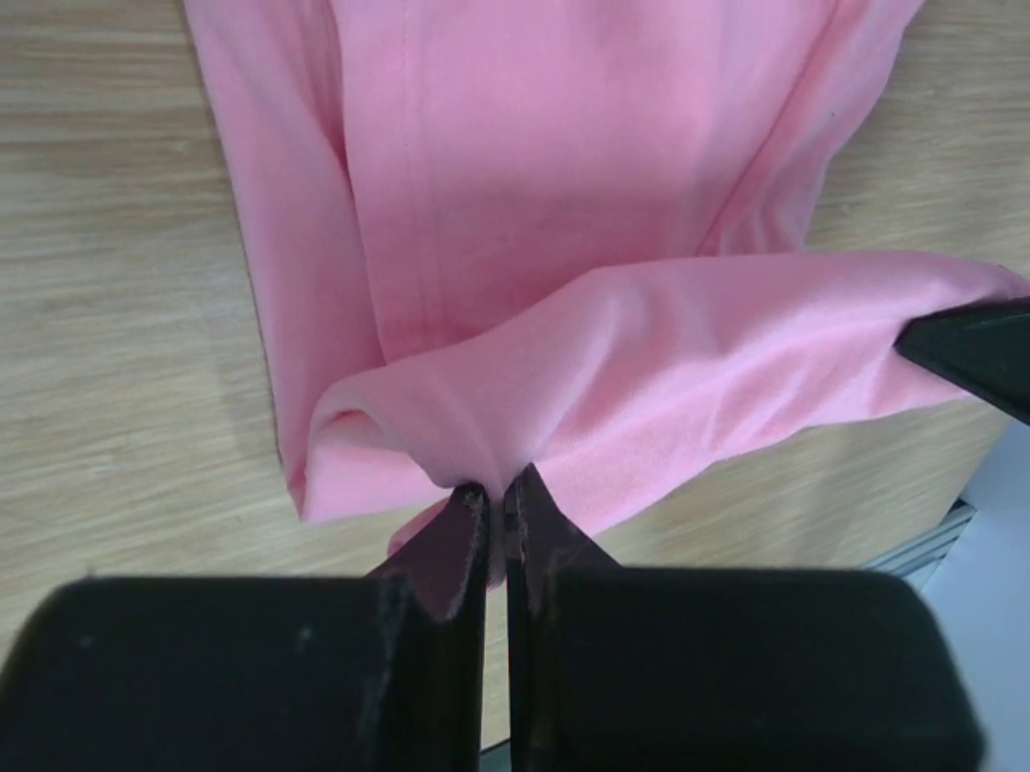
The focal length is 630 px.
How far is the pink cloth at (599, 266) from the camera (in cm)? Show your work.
Real size ≈ 22.9 cm
Opposite edges: (250, 266), (992, 266)
Size in the image = 992 - 250 = 742 px
Distance = focal length · real size / size in the image = 630 · 22.9 / 742 = 19.4 cm
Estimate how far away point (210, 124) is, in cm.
15.7
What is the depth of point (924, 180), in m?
0.309
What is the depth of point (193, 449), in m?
0.205
